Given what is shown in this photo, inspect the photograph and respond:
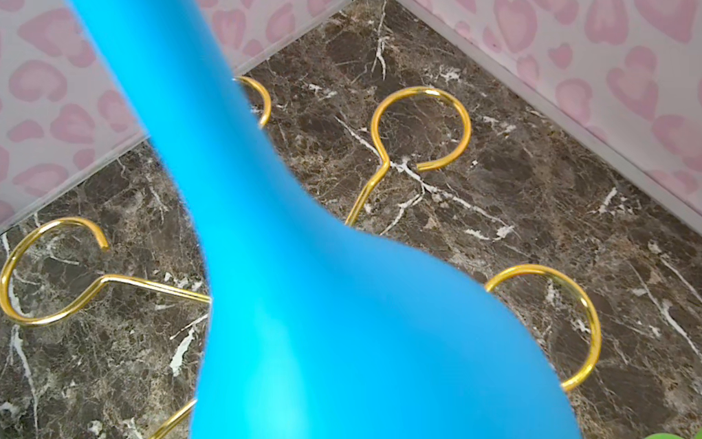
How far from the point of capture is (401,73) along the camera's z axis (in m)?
0.665

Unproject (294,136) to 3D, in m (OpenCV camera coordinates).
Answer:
(-0.073, -0.102, 0.639)

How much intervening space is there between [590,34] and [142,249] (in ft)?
1.909

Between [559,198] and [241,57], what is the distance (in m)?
0.531

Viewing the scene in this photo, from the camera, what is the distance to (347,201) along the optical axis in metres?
0.576

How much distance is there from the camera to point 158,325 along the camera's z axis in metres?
0.538

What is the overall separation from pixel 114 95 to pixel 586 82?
0.634 m

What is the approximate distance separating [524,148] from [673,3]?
0.204 meters

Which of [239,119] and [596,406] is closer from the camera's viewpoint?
[239,119]

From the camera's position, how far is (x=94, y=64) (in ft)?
2.135

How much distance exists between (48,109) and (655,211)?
768mm

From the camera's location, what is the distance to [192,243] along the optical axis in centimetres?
58.2

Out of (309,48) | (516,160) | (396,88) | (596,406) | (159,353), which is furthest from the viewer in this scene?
(309,48)

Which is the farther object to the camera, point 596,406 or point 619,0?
point 619,0

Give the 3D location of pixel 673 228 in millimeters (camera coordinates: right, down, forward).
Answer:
(368, 9, 494)

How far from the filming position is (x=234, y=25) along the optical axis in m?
0.732

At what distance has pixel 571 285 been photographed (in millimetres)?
477

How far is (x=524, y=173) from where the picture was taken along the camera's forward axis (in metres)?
0.558

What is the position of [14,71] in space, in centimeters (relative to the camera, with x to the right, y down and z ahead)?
(-39.7, -16.3, 60.2)

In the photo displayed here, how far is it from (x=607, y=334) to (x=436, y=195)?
23.8 cm

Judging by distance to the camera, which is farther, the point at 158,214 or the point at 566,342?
the point at 158,214

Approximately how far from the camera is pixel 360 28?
72.1 centimetres

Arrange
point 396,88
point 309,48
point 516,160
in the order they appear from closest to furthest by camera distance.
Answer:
point 516,160 → point 396,88 → point 309,48
